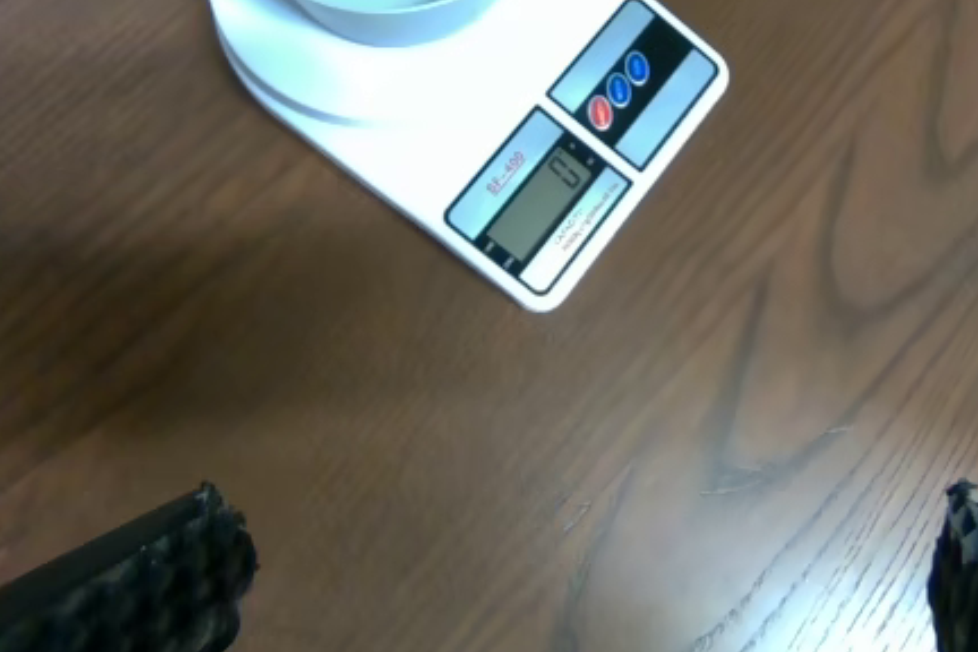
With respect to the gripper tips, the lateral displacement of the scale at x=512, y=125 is 1.5 inches to the left.
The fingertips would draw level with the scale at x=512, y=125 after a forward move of 9.9 inches.
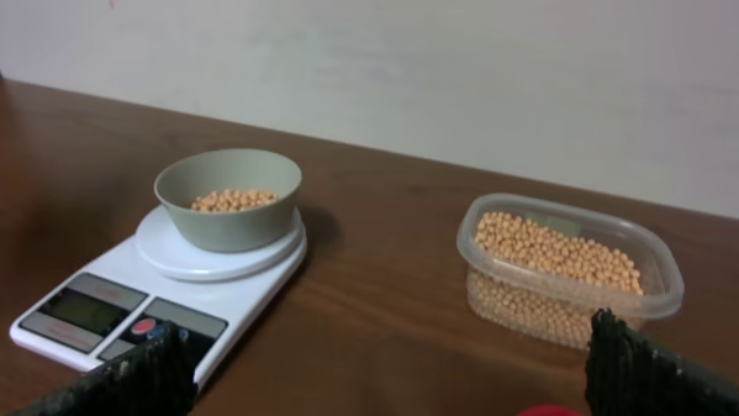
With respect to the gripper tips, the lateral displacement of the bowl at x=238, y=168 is 5.6 inches to the left.
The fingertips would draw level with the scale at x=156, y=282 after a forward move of 8.0 inches.
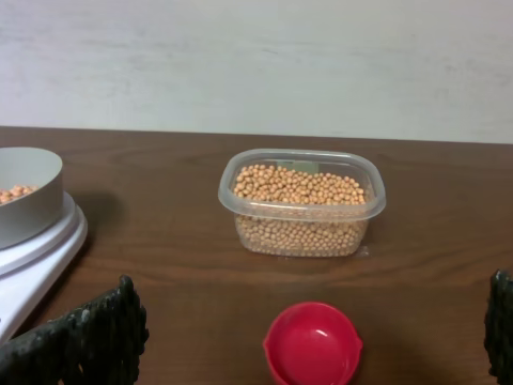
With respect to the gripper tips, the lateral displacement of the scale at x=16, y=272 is 9.7 inches to the left.
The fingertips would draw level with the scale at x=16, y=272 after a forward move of 6.3 inches.
